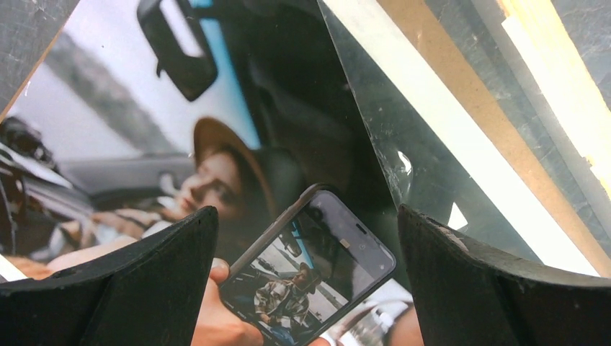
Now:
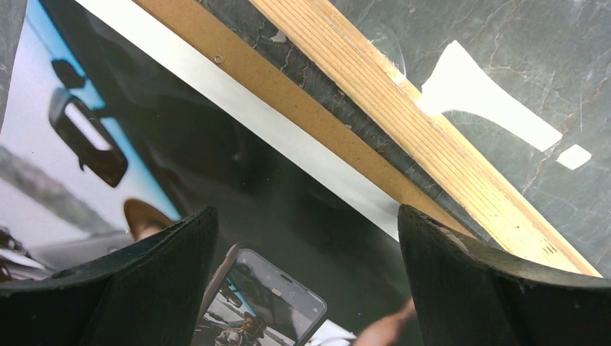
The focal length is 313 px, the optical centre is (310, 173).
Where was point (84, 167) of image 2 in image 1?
[161, 73]
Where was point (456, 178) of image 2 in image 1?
[593, 131]
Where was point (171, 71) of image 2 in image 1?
out of view
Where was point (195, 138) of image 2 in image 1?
[307, 58]
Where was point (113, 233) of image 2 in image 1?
[172, 155]
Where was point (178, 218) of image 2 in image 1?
[256, 147]
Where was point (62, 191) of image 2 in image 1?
[124, 97]
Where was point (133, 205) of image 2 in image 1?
[208, 125]
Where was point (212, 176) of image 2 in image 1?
[312, 104]
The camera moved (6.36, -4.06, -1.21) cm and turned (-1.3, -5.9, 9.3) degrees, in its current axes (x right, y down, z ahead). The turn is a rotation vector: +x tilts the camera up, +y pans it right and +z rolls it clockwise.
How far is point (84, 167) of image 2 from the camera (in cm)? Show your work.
Same point in image 1: (161, 73)
Lens distortion: small
Corrected for the turn = (161, 73) rotated by (1.3, 5.9, -9.3) degrees = (184, 92)
Disparity in x = 184 - 84 = 100 px
Pixels from centre = 184 - 310 = -126 px
Depth = (focal length * move right - pixels from centre * move ahead) / disparity = (313 * 6.36 - (-126) * (-1.21)) / 100 = (1990.68 - 152.46) / 100 = 1838.22 / 100 = 18.4 cm
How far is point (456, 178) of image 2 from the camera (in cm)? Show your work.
Same point in image 1: (593, 131)
Lens distortion: small
Corrected for the turn = (593, 131) rotated by (1.3, 5.9, -9.3) degrees = (647, 66)
Disparity in x = 647 - 456 = 191 px
Pixels from centre = 647 - 310 = 337 px
Depth = (focal length * move right - pixels from centre * move ahead) / disparity = (313 * 6.36 - 337 * (-1.21)) / 191 = (1990.68 - (-407.77)) / 191 = 2398.45 / 191 = 12.6 cm
